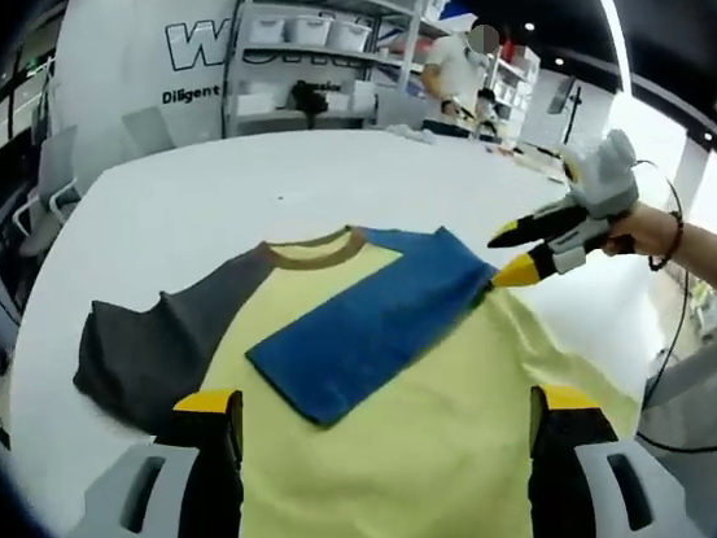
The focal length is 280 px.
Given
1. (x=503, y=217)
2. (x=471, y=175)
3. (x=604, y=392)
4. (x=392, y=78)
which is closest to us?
(x=604, y=392)

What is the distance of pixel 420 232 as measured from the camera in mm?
392

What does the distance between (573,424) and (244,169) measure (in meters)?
0.65

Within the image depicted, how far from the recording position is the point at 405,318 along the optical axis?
250 millimetres

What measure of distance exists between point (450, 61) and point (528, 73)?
3.59m

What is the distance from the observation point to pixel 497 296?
28.7 centimetres

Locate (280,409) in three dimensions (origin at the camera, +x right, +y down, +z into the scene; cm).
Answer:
(-5.6, 9.7, 16.9)

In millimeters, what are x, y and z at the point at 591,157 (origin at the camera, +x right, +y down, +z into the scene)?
(200, -99, 159)

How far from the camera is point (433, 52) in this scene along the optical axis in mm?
1258

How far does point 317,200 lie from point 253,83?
1.96 metres

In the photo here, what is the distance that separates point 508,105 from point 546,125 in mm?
1313

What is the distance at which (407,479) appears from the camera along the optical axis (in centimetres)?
13.6

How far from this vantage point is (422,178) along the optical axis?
61.6 centimetres

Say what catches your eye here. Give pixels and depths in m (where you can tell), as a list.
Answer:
- person [457, 75]: 1.246 m
- cable [670, 349]
- white table [223, 184]: 0.469 m
- yellow shirt [393, 425]: 0.168 m
- grey sleeve [145, 354]
- brown collar [306, 252]: 0.315 m

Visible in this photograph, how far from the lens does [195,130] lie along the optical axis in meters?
1.86

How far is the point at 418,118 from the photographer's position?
77.76 inches

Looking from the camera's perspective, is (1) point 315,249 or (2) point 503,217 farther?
(2) point 503,217

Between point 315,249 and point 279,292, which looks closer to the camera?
point 279,292
